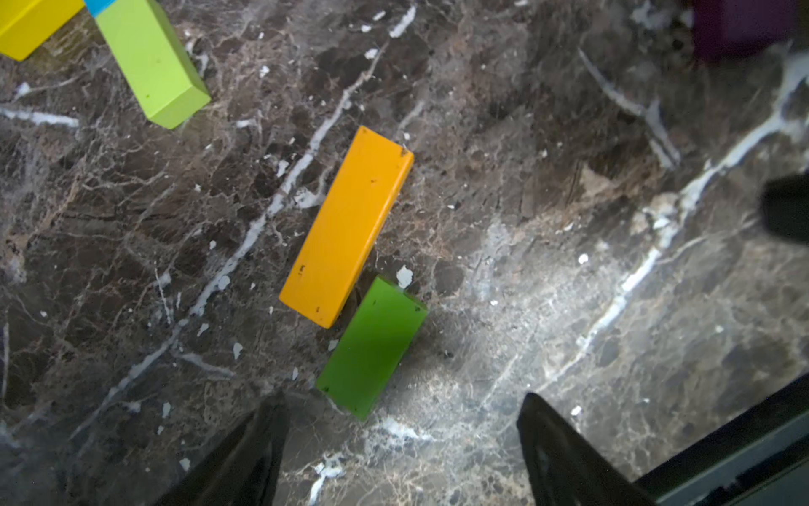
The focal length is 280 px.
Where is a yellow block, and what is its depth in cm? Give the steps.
Pixel: (377, 162)
Endpoints: (304, 315), (388, 140)
Span in pixels = sqrt((388 - 304)^2 + (315 - 140)^2) = 194 px
True span ≈ 8.9 cm
Distance = focal length * true span / span in pixels = 280 * 8.9 / 194 = 12.8 cm
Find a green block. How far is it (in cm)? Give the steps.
Pixel: (389, 317)
Endpoints: (338, 404), (403, 292)
Span in pixels = sqrt((403 - 338)^2 + (404 - 292)^2) = 129 px
True span ≈ 6.0 cm
Distance = focal length * true span / span in pixels = 280 * 6.0 / 129 = 13.0 cm
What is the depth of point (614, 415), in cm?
14.1
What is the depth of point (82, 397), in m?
0.166
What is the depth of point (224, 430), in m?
0.159
